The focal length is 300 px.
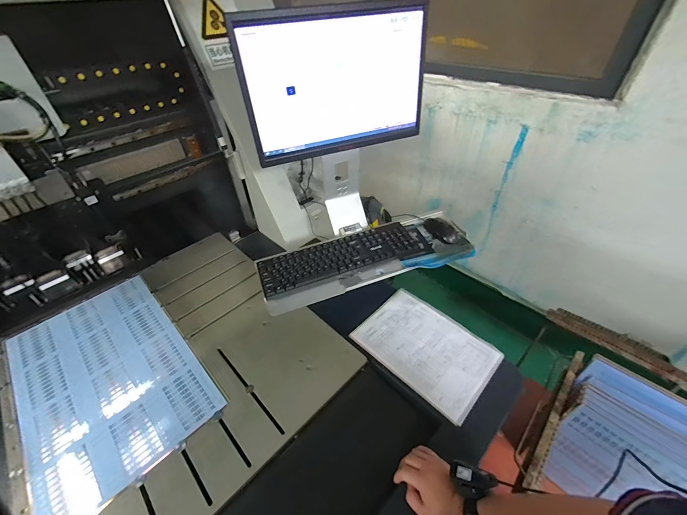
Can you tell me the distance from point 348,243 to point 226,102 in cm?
55.2

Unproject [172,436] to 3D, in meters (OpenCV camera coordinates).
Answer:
(-0.346, 0.364, 0.608)

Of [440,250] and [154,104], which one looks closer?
[440,250]

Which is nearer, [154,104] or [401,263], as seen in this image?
[401,263]

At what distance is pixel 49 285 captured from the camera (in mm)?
850

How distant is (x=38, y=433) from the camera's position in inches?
24.31

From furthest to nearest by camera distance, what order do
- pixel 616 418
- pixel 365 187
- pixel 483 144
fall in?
pixel 365 187, pixel 483 144, pixel 616 418

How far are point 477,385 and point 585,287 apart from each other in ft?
3.409

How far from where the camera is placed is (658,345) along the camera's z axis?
1.216 m

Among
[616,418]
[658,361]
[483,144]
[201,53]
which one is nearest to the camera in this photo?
[616,418]

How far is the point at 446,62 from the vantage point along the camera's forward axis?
138.4 cm

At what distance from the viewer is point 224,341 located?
30.24 inches

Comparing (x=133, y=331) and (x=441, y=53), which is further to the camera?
(x=441, y=53)

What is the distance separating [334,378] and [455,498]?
0.307 meters

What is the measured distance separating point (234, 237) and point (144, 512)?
0.778 metres

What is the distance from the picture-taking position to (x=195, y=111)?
43.32 inches

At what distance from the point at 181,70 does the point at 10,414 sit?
1.051m

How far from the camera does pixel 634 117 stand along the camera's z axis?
1021mm

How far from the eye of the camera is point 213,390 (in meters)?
0.675

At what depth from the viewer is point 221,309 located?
2.789 feet

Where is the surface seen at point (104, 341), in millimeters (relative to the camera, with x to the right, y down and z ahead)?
(-628, 220, 788)

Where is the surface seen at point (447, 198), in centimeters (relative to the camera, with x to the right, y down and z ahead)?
(56.8, -32.1, 164.2)

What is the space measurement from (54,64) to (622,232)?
1913 millimetres
